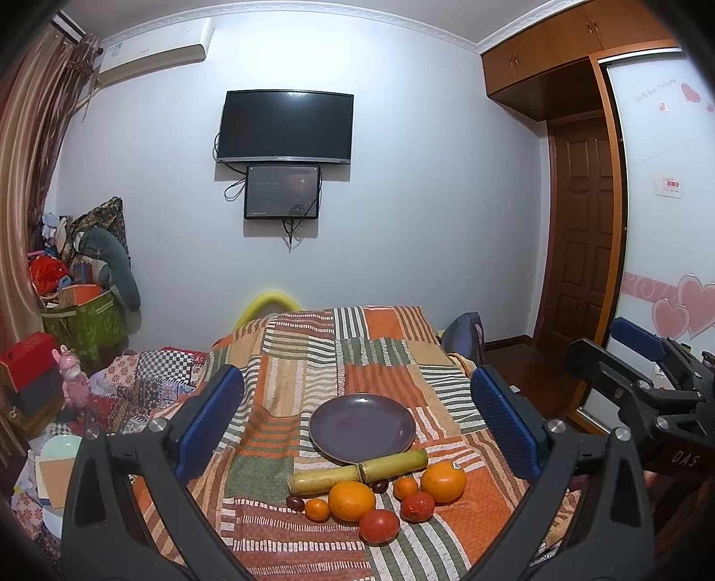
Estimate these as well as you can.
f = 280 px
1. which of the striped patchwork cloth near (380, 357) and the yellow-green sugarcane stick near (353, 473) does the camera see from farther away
striped patchwork cloth
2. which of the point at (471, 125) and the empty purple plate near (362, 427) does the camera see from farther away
point at (471, 125)
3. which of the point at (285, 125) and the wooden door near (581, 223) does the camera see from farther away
wooden door near (581, 223)
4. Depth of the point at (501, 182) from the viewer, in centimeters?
175.2
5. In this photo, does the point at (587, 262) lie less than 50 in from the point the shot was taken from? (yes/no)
No
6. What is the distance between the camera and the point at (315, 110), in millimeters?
1260
